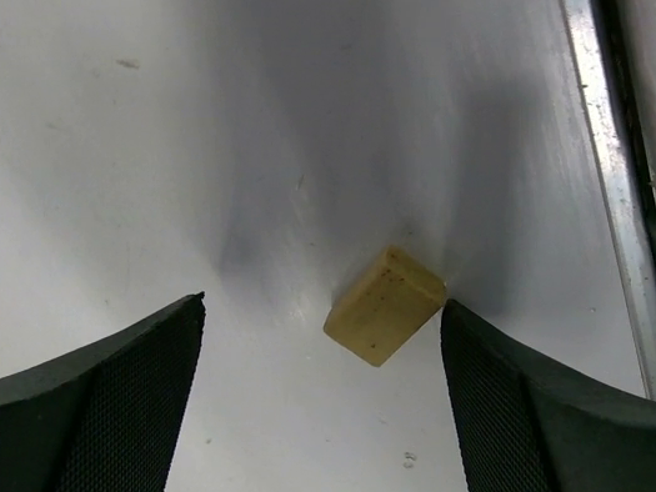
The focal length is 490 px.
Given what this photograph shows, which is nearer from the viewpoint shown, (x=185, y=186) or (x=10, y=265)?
(x=185, y=186)

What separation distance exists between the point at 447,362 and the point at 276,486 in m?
0.113

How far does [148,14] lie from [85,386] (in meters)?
0.098

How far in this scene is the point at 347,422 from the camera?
182 millimetres

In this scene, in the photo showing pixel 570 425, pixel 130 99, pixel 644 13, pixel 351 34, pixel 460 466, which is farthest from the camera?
pixel 460 466

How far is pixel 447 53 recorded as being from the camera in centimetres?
11.8

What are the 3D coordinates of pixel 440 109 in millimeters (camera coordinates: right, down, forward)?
(29, -35, 124)

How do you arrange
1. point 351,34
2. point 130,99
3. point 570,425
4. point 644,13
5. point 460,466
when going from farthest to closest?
point 460,466, point 130,99, point 351,34, point 644,13, point 570,425

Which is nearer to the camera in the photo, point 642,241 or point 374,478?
point 642,241

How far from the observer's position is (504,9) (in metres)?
0.111

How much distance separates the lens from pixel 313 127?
13.4 centimetres

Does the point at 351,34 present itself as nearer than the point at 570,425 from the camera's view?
No

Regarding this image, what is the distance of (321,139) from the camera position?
13.5cm

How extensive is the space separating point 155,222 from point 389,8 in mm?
97

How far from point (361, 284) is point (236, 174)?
1.94 inches

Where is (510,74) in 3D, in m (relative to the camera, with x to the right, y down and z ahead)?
(0.044, -0.041, 0.116)

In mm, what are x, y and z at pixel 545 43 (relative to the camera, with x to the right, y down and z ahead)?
(50, -47, 112)

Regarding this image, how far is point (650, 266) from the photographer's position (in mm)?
130

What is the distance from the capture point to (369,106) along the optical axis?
0.128 meters

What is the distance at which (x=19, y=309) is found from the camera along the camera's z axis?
196 mm

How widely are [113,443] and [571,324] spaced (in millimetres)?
124

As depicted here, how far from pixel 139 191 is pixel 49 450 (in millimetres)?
98

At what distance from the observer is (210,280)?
0.546 feet
